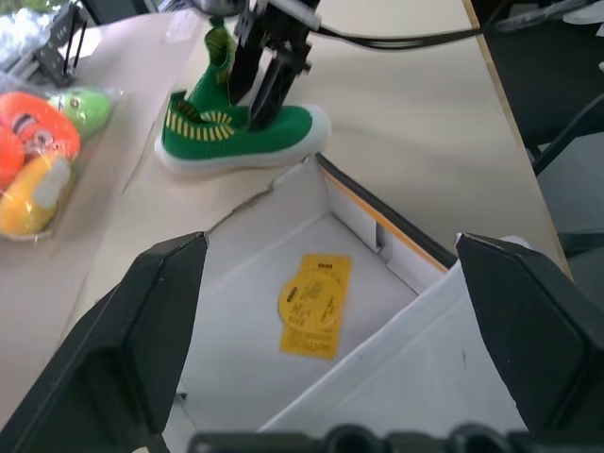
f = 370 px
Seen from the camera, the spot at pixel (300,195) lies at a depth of 27.9 cm.
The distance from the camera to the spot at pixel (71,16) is 51.4 cm.
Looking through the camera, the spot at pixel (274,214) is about 28.5 cm away.
